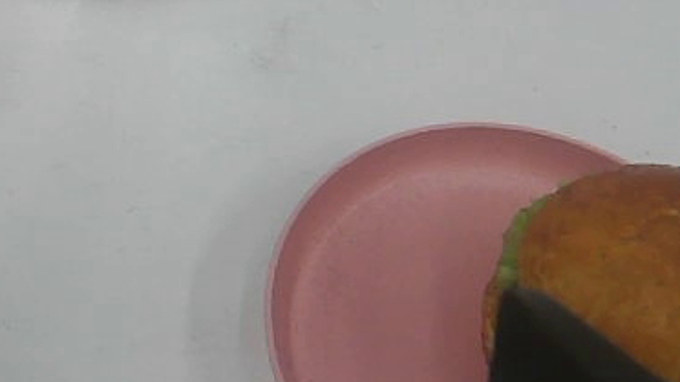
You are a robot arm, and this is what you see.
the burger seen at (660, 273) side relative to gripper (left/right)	right
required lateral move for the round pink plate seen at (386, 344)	right
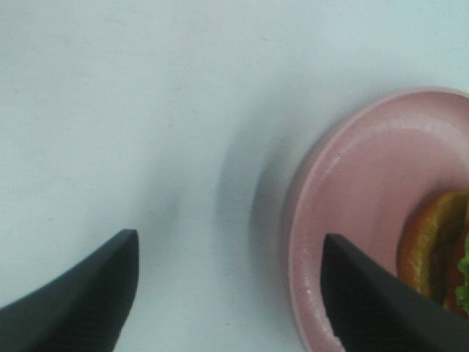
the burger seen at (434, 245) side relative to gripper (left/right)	right
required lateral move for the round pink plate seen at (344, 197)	right
